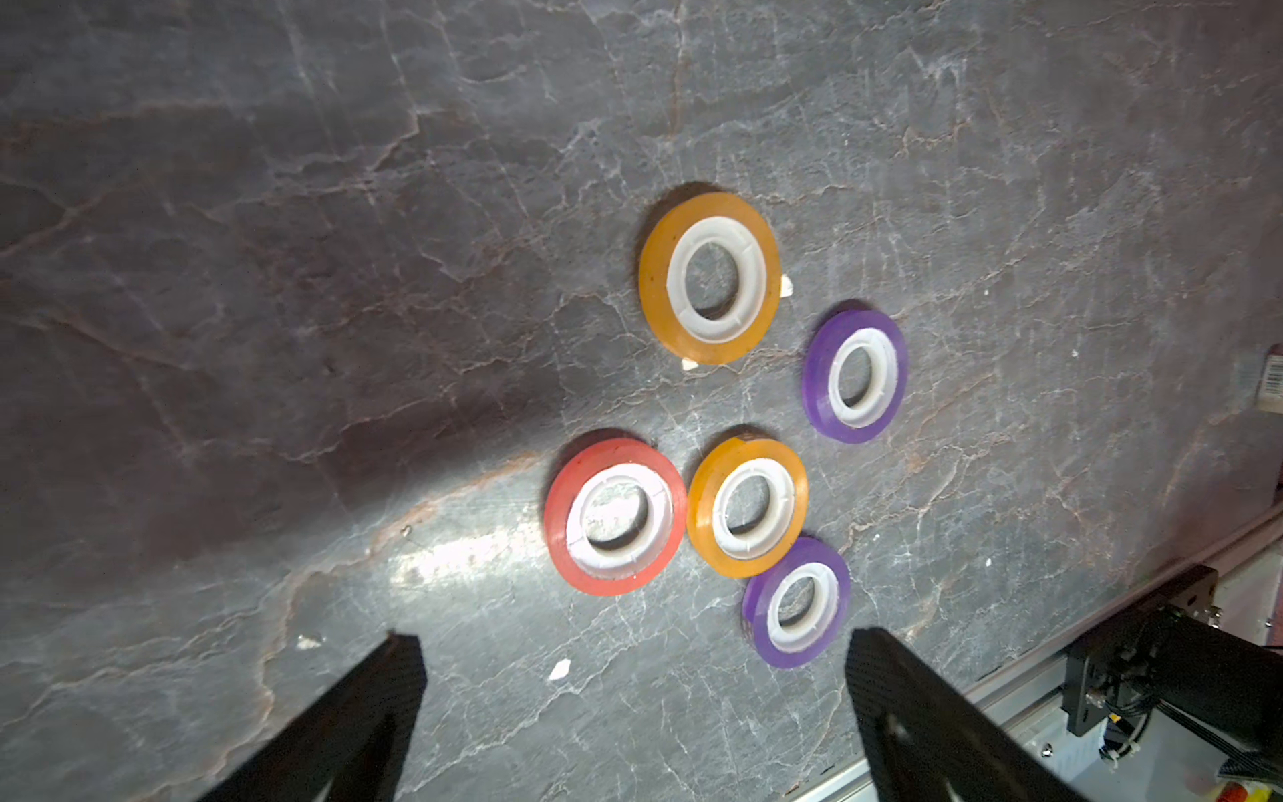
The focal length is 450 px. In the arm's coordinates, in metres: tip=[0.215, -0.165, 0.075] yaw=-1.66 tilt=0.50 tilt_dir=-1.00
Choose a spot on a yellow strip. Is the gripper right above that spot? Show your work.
Yellow strip: pixel (715, 204)
Where the gripper would land: (566, 531)
Error right in the image ≈ 0.054 m
Error up in the image ≈ 0.100 m
Image right, in the arm's axes = (cos(yaw), sin(yaw)) = (cos(-1.66), sin(-1.66)) = (-0.089, -0.996)
Image up, in the arm's axes = (-sin(yaw), cos(yaw)) = (0.996, -0.089)
Move = error right · image right + error up · image up = 0.054 · (-0.089, -0.996) + 0.100 · (0.996, -0.089) = (0.095, -0.063) m
New position = tip + move = (0.215, -0.165) + (0.095, -0.063) = (0.310, -0.228) m
Length of the move = √(0.095² + (-0.063)²) = 0.114 m
Lined up (within 0.02 m)? 0.114 ≥ 0.02, so no
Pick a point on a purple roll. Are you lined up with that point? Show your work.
Purple roll: pixel (857, 329)
Where the gripper would land: (566, 531)
Error right in the image ≈ 0.124 m
Error up in the image ≈ 0.060 m
Image right, in the arm's axes = (cos(yaw), sin(yaw)) = (cos(-1.66), sin(-1.66)) = (-0.089, -0.996)
Image up, in the arm's axes = (-sin(yaw), cos(yaw)) = (0.996, -0.089)
Move = error right · image right + error up · image up = 0.124 · (-0.089, -0.996) + 0.060 · (0.996, -0.089) = (0.049, -0.129) m
New position = tip + move = (0.215, -0.165) + (0.049, -0.129) = (0.264, -0.294) m
Length of the move = √(0.049² + (-0.129)²) = 0.138 m
Lined up (within 0.02 m)? 0.138 ≥ 0.02, so no
